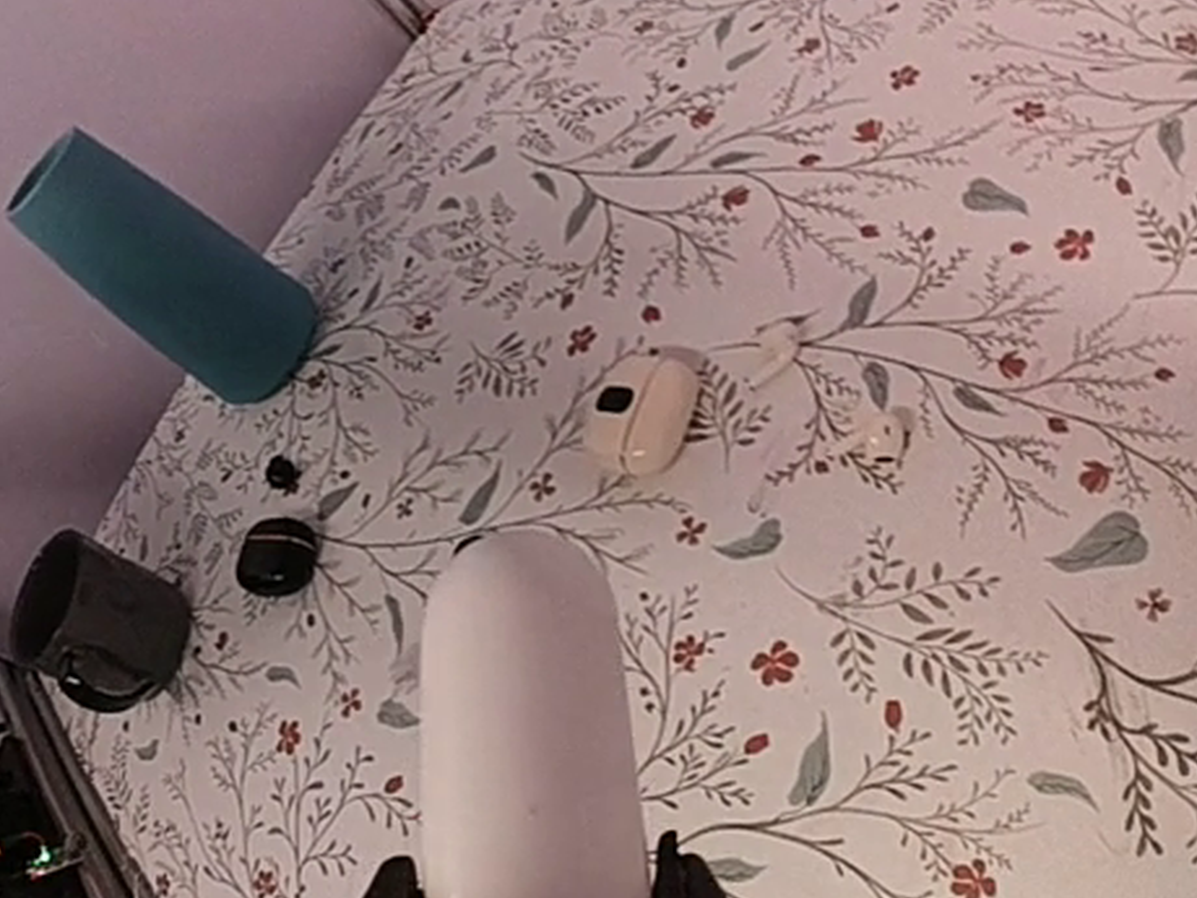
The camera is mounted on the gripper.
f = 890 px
- Choose which is wider in reality, the teal cylinder or the white charging case at pixel x=644, y=404.
= teal cylinder
- Compared with the teal cylinder, which side is the white charging case at pixel x=644, y=404 on in the image, left or right?
= right
